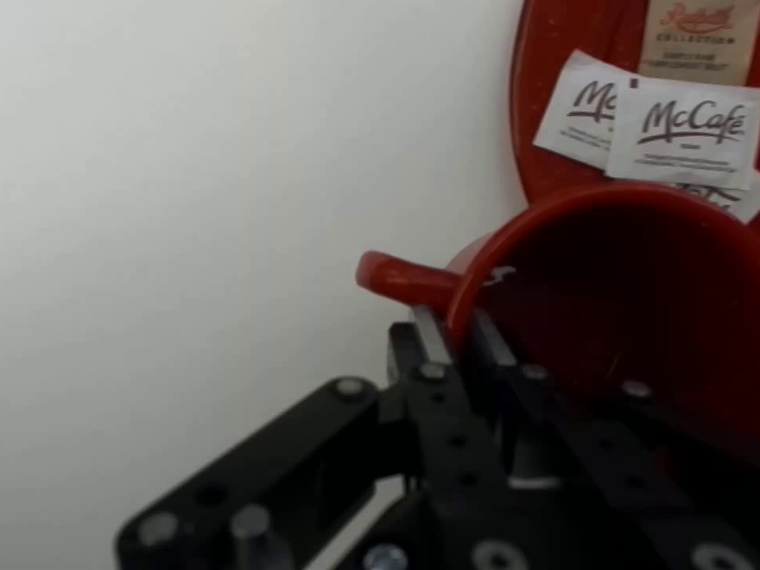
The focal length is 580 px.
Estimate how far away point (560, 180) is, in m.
0.248
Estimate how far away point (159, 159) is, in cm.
29.1
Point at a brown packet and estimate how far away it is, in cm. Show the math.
Position in the image: (700, 48)
Endpoints: (644, 31), (755, 44)
Span in the image = √((755 − 644)² + (44 − 31)²) = 112 px
Actual span ≈ 4.3 cm
Distance = focal length × actual span ÷ span in the image = 580 × 4.3 ÷ 112 = 22.3 cm
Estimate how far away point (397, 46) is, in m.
0.264
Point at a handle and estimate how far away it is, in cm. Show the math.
Position in the image: (399, 272)
Endpoints: (400, 302), (411, 262)
Span in the image = √((411 − 400)² + (302 − 262)²) = 41 px
Actual span ≈ 1.2 cm
Distance = focal length × actual span ÷ span in the image = 580 × 1.2 ÷ 41 = 17.0 cm
